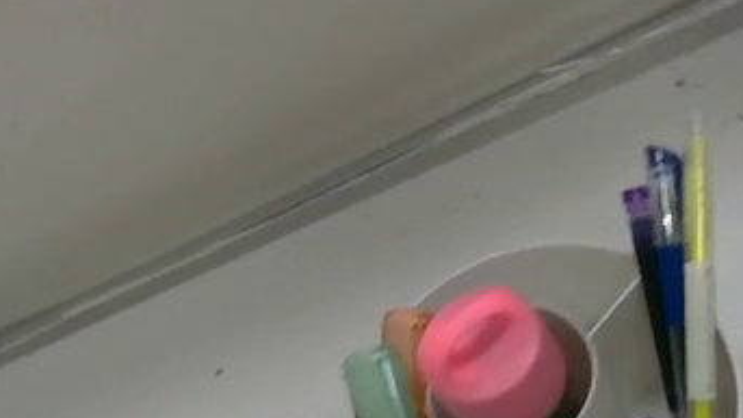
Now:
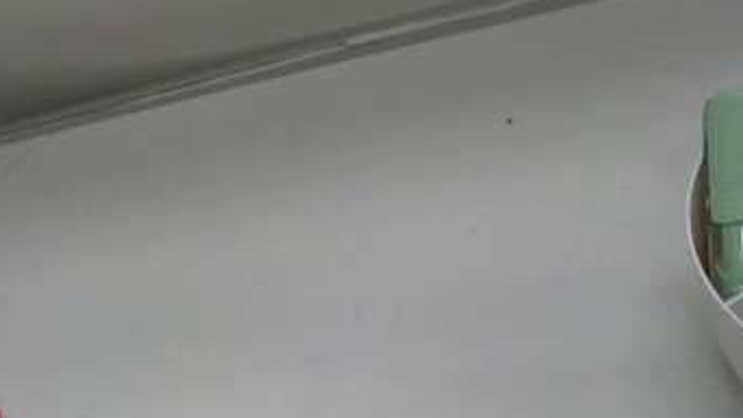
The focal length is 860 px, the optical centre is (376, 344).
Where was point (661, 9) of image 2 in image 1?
[332, 237]
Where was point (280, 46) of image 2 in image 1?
[3, 330]
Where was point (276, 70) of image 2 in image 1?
[1, 357]
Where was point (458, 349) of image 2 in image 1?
out of view
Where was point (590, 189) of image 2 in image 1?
out of view
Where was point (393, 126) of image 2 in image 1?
[118, 396]
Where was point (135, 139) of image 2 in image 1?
out of view
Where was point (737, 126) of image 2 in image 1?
[371, 384]
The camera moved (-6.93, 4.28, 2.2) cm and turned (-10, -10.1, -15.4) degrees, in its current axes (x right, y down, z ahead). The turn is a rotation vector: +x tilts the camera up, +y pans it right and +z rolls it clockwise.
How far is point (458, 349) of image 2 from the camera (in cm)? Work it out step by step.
Same point in image 1: out of view, so can't triangulate
Depth by eye: about 44.7 cm
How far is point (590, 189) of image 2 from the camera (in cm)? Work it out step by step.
Same point in image 1: out of view, so can't triangulate
Depth by eye: about 45.8 cm
